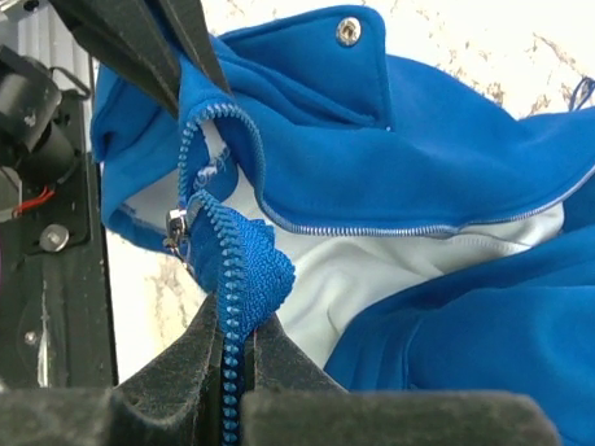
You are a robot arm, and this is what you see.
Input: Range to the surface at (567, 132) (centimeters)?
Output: 41.1 cm.
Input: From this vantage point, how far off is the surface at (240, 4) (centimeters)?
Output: 62.0 cm.
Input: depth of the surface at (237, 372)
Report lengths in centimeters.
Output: 8.8 cm.
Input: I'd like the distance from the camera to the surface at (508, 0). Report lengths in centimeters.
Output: 58.4 cm.
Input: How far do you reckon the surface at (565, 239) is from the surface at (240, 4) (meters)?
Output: 0.453 m.
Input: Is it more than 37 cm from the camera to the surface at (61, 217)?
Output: Yes.
